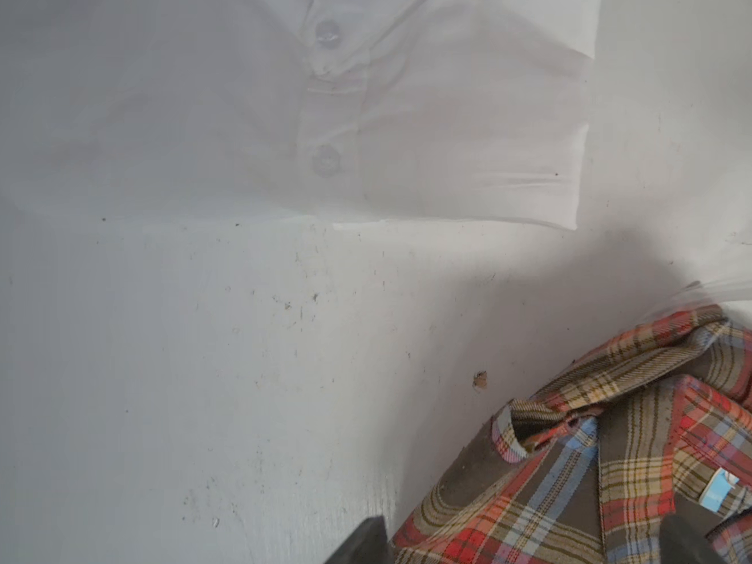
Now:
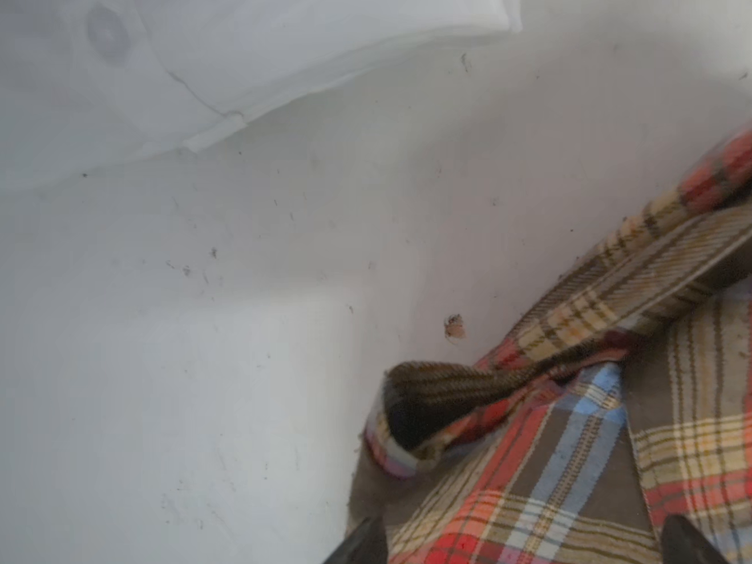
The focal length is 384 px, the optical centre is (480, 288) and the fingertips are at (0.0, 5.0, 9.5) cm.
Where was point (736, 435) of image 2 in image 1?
[657, 470]
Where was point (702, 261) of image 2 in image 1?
[663, 370]
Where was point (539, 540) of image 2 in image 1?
[526, 539]
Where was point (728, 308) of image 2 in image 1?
[662, 391]
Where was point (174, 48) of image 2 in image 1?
[369, 181]
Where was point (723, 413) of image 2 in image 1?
[652, 454]
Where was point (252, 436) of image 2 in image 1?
[295, 446]
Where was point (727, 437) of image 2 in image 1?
[652, 471]
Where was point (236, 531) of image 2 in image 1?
[251, 534]
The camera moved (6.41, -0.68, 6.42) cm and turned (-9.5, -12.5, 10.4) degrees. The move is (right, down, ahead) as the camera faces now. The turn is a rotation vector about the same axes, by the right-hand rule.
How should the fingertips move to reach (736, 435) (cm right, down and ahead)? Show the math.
In image 1: (657, 470)
Lens distortion: small, but non-square pixels can throw off triangulation
Estimated depth ~ 11.8 cm
Right of the camera ~ 7.9 cm
Down from the camera ~ 4.2 cm
Offset = (right, down, depth) - fingertips = (7.9, 4.2, 11.8) - (0.0, 5.0, 9.5) = (7.9, -0.8, 2.3) cm
Would the fingertips close on that exact spot? no
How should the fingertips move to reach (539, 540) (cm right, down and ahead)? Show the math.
In image 1: (526, 539)
Lens distortion: small
Corrected for the turn = (526, 539) rotated by (9.5, 12.5, -10.4) degrees = (645, 449)
Parallax in x = 645 - 539 = 106 px
Pixels from centre = 645 - 480 = 165 px
Depth = (focal length * move right - pixels from centre * move ahead) / parallax = (384 * 6.41 - 165 * 6.42) / 106 = (2461.44 - 1059.3) / 106 = 1402.14 / 106 = 13.2 cm
Right of the camera ~ 2.0 cm
Down from the camera ~ 8.1 cm
Offset = (right, down, depth) - fingertips = (2.0, 8.1, 13.2) - (0.0, 5.0, 9.5) = (2.0, 3.1, 3.7) cm
Would the fingertips close on that exact spot? no
